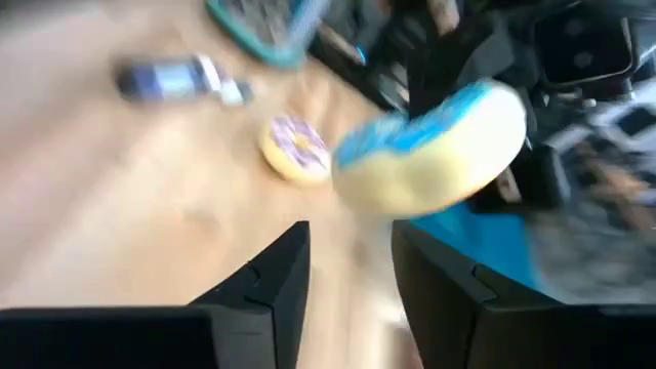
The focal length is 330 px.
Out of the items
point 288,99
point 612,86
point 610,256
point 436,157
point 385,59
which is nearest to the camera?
point 436,157

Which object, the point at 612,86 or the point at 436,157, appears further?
the point at 612,86

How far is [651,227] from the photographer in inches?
101.51

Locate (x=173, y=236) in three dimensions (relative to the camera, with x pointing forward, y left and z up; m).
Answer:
(0.252, 0.115, -0.041)

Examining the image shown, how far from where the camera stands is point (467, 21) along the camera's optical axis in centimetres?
18.2

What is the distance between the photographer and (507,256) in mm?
490

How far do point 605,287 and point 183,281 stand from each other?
390.3 cm

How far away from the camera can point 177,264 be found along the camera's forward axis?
241 millimetres

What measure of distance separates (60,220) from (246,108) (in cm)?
23.1

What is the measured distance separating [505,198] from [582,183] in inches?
149.52

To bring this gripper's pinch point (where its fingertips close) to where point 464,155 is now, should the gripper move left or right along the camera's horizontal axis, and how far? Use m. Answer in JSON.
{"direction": "right", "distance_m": 0.038}

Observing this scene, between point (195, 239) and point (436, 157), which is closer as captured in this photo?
point (436, 157)

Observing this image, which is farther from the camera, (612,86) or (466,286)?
(612,86)

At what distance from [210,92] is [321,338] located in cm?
28.1

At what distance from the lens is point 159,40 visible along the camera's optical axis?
1.238ft

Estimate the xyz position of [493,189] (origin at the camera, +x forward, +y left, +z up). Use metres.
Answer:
(0.232, -0.117, -0.005)

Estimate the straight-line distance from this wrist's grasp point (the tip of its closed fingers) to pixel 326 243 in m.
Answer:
0.241

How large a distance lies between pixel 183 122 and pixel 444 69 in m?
0.249

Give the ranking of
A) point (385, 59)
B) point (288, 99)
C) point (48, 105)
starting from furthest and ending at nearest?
1. point (385, 59)
2. point (288, 99)
3. point (48, 105)

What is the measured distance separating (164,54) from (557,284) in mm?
3642

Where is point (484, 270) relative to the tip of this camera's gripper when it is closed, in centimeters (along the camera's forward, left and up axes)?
(-3.7, -2.4, -0.1)

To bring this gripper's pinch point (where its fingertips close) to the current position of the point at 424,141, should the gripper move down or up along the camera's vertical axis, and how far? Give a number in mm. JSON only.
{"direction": "up", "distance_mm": 33}

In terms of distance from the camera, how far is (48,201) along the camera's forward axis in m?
0.215

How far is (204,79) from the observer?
34.5 cm

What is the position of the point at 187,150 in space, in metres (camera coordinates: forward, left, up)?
(0.308, 0.129, 0.029)

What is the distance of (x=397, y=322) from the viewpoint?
0.338 m

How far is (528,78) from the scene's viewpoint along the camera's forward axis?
0.198 m
